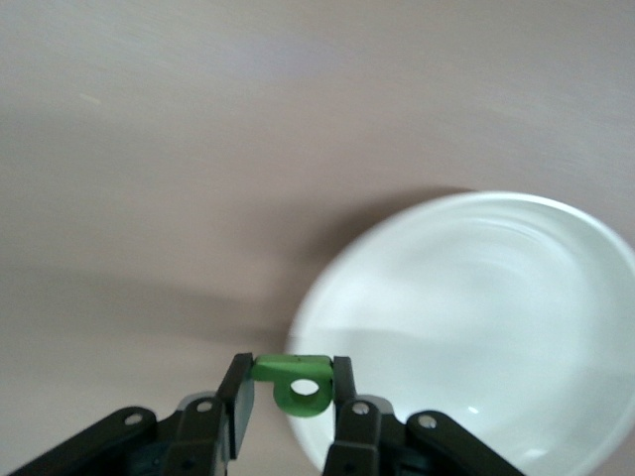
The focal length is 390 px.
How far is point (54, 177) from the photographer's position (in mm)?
187

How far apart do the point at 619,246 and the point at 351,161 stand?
138mm

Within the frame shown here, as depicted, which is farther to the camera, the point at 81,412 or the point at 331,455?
the point at 81,412

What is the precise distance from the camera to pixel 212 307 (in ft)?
0.688

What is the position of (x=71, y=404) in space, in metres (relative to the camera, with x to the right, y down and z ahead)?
(-0.144, 0.096, 0.220)

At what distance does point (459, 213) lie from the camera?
0.612 feet

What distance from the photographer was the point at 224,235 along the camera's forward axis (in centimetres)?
20.0

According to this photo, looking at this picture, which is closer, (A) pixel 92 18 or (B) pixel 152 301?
(A) pixel 92 18

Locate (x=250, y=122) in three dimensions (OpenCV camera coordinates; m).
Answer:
(-0.034, -0.057, 0.186)

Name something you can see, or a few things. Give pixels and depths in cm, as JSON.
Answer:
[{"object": "beige plate", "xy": [475, 316], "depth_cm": 21.6}]

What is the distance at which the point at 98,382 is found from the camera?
218mm

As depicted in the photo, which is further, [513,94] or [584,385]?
[584,385]

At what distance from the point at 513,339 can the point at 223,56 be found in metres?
0.217

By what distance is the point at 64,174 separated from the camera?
0.614 ft

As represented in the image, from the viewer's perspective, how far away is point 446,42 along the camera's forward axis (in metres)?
0.181

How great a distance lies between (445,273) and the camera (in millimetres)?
207

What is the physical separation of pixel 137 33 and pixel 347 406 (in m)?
0.180

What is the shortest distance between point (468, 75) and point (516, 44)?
0.087ft
